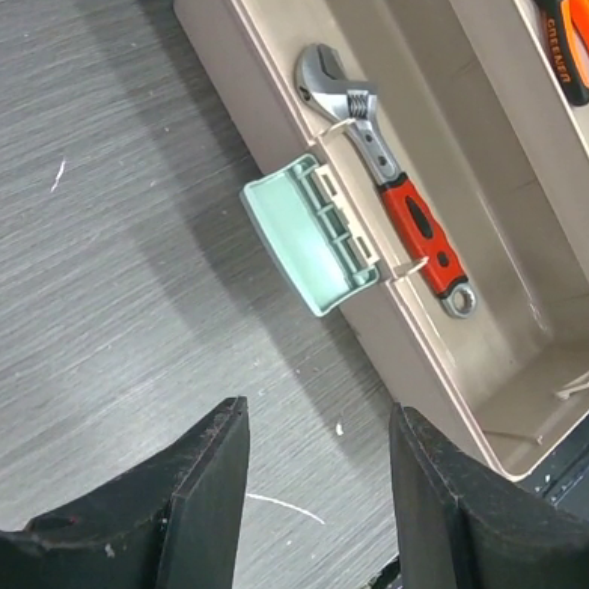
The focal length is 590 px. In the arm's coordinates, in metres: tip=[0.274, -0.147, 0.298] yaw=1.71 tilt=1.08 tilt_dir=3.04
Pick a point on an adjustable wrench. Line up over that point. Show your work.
Adjustable wrench: pixel (336, 97)
Where the gripper would land: (146, 420)
Error right in the picture ≈ 0.127 m
Error up in the picture ≈ 0.257 m
Picture right, in the arm's axes = (cos(yaw), sin(yaw)) = (cos(1.71), sin(1.71)) = (-0.139, 0.990)
Picture up, in the arm's axes = (-sin(yaw), cos(yaw)) = (-0.990, -0.139)
Move = error right × picture right + error up × picture up = 0.127 × (-0.139, 0.990) + 0.257 × (-0.990, -0.139) = (-0.272, 0.090) m
Target = tip + move = (0.274, -0.147) + (-0.272, 0.090) = (0.002, -0.057) m
Distance to move = √((-0.272)² + 0.090²) = 0.287 m
Already lined up (within 0.02 m)? 0.287 ≥ 0.02, so no
